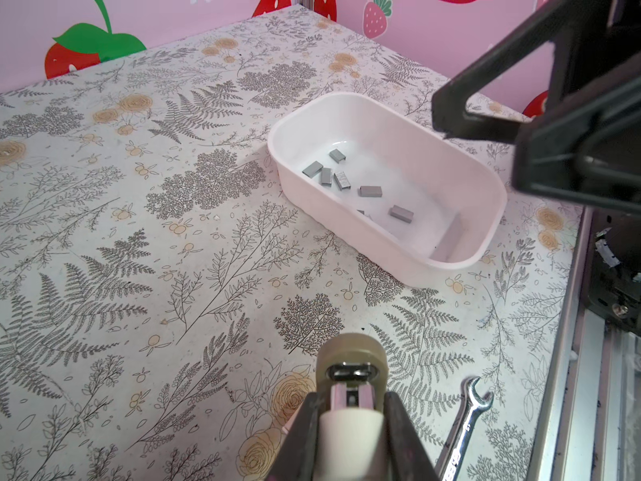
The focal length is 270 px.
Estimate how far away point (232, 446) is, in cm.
19.8
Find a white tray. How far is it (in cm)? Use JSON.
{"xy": [432, 179], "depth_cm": 35.4}
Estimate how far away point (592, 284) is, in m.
0.313
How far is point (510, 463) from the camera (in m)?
0.219
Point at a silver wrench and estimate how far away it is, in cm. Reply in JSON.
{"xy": [475, 405], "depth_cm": 23.3}
